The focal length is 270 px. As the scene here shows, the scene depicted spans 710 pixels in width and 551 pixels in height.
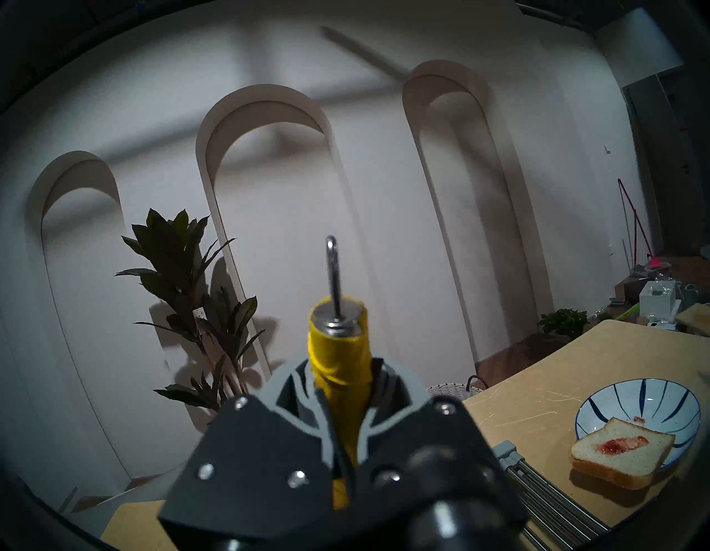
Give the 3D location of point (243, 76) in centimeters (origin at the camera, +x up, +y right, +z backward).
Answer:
(116.9, -62.9, -144.7)

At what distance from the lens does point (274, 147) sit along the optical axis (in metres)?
1.674

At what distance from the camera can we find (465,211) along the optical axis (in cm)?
194.1

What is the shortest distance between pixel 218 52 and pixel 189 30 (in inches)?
12.40

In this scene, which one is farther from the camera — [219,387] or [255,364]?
[255,364]

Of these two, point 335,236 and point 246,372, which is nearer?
point 246,372

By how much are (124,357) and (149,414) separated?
1.325 ft

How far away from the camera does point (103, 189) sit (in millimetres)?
1454

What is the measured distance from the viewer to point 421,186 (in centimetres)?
166.7

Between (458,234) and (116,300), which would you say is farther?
(458,234)

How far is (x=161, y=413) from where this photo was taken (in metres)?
1.543

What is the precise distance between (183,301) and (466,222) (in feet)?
6.145

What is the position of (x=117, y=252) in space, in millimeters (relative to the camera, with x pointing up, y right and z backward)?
(128, -1436, -1484)

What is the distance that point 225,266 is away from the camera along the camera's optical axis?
1.450 m

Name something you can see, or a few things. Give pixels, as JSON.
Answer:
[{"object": "knife", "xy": [339, 346]}]

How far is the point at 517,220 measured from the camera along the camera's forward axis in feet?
6.538

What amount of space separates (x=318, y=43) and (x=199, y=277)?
1592 mm

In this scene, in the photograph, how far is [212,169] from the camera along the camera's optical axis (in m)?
1.607
